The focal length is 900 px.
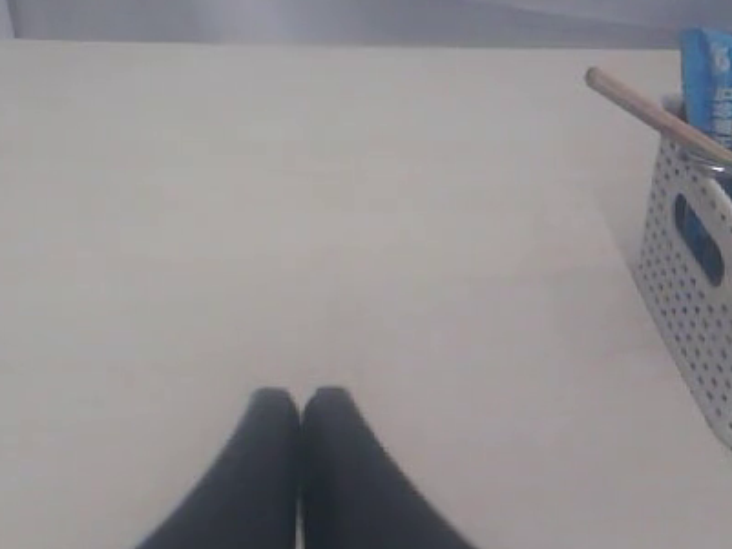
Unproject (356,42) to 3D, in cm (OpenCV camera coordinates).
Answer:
(-0.8, -20.8, 79.9)

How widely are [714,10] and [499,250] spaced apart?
1.435 feet

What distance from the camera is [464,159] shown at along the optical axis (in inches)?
21.61

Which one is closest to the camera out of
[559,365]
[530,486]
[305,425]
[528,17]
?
[305,425]

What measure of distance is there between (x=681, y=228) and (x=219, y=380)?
213 millimetres

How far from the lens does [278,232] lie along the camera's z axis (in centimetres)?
47.7

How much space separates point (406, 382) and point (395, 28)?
48.2 cm

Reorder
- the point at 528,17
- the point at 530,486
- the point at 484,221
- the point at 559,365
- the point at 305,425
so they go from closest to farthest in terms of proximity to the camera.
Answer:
the point at 305,425 < the point at 530,486 < the point at 559,365 < the point at 484,221 < the point at 528,17

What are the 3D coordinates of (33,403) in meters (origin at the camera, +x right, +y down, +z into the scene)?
(-0.138, 0.054, 0.371)

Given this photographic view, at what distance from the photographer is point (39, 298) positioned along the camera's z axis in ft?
1.390

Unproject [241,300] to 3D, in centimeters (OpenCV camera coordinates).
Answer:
(-6.0, 1.2, 43.0)

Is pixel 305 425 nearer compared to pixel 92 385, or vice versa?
pixel 305 425

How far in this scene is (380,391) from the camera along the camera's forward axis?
38.6 cm

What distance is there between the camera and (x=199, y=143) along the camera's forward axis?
54.8 centimetres

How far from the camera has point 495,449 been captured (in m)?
0.365

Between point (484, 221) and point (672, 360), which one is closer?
point (672, 360)

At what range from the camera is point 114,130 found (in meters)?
0.555

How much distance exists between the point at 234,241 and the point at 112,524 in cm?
17.9

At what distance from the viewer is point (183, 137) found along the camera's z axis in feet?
1.815

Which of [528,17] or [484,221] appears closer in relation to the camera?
[484,221]

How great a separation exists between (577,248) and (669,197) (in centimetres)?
6.9

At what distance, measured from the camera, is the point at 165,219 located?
18.92 inches

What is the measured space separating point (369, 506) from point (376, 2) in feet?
2.430
